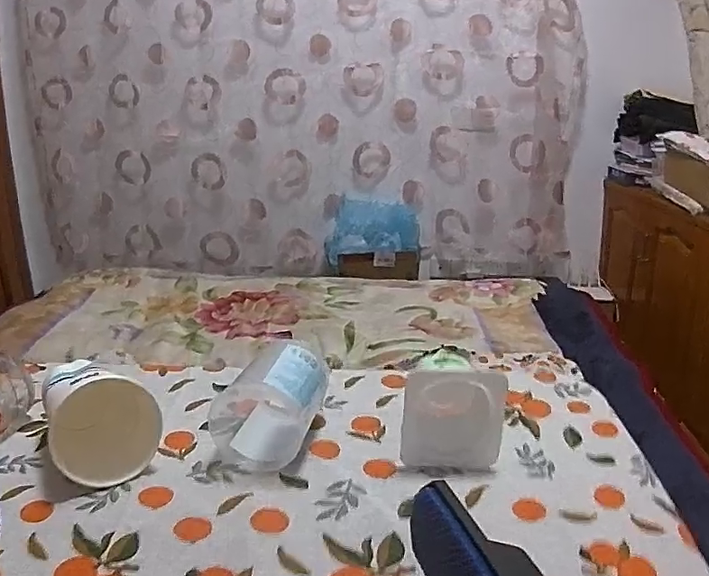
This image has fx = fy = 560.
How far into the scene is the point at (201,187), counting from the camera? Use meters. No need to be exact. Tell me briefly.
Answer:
Roughly 2.2 m.
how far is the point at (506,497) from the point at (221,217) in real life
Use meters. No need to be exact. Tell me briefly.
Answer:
Somewhere around 2.1 m.
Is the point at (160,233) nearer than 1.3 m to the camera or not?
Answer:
no
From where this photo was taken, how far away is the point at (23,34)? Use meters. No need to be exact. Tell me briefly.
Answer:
1.9 m or so.
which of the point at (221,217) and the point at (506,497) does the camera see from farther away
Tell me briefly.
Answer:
The point at (221,217).
